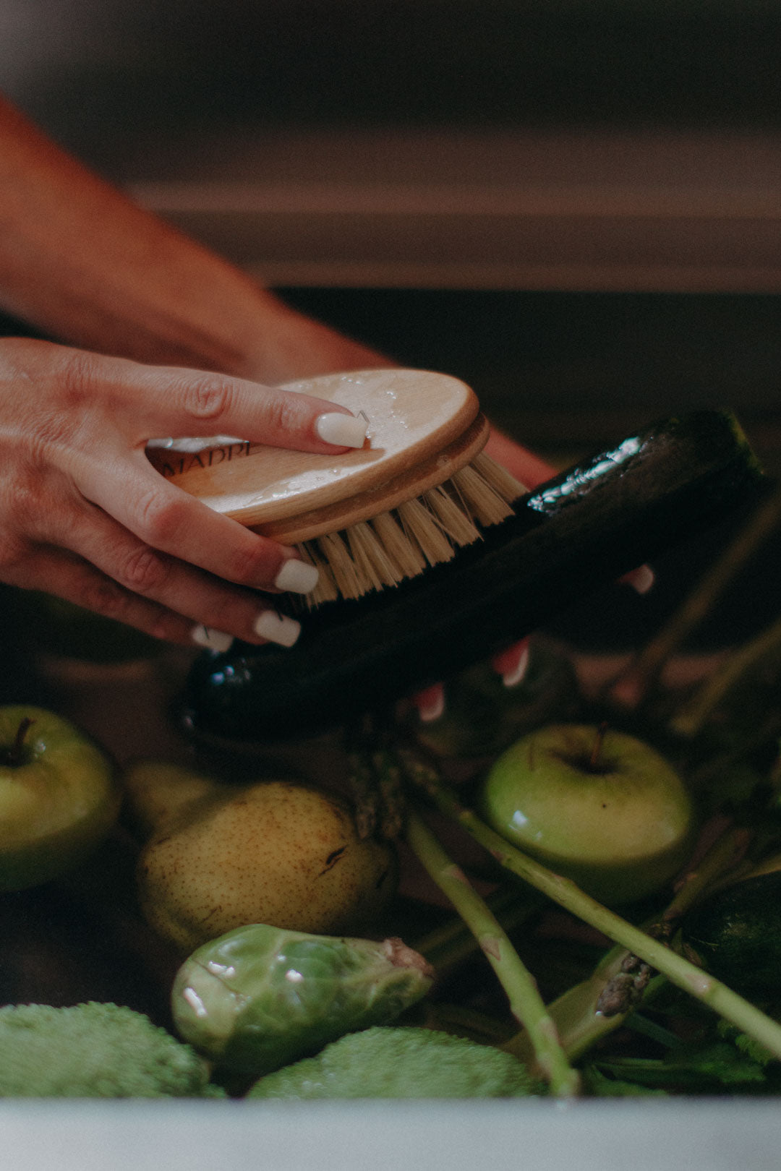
The green apple @ x=591, y=808 or the brussels sprout: which one is farther away from the camera?
A. the brussels sprout B. the green apple
=> B.
Out of the dark green zucchini @ x=480, y=585 and the oval bamboo brush, which is closer in?
A. the dark green zucchini B. the oval bamboo brush
=> B.
How broad is the brussels sprout?
A. 6.5 centimeters B. 0.9 centimeters C. 1.7 centimeters D. 3.3 centimeters
=> D.
